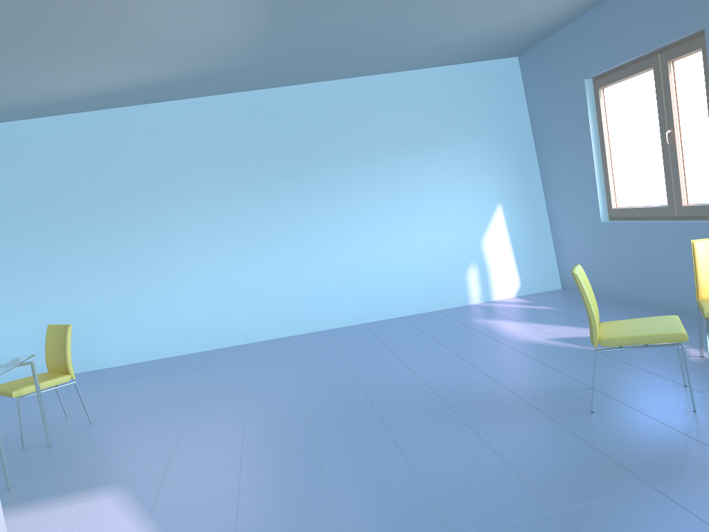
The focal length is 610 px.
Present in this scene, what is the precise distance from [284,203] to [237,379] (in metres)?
2.04

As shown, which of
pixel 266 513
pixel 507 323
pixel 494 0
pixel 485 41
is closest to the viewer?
pixel 266 513

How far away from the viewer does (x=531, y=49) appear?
6257 mm

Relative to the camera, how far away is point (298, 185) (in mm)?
6184

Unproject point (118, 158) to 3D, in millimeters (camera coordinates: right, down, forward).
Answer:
(-2298, -1040, 5969)

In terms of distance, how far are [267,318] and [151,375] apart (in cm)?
127

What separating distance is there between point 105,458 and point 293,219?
3.19 m

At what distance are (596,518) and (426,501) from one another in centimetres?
63

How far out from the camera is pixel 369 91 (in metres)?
6.34

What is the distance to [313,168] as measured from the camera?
20.4ft

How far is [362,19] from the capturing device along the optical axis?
4.39 metres

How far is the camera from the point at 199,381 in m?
4.96

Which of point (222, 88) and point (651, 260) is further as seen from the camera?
point (222, 88)

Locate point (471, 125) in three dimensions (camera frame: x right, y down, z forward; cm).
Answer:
(123, -148, 646)

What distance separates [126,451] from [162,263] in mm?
2778

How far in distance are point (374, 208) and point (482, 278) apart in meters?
1.34

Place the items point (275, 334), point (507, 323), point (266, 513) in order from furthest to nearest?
point (275, 334)
point (507, 323)
point (266, 513)

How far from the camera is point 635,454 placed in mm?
2550

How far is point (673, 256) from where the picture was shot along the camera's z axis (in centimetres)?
462

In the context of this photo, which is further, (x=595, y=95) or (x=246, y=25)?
(x=595, y=95)

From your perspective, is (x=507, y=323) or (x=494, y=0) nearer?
(x=494, y=0)

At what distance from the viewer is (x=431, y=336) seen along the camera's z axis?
5.25 meters

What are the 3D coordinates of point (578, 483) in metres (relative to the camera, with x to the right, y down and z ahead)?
(0.87, 0.84, 2.38)
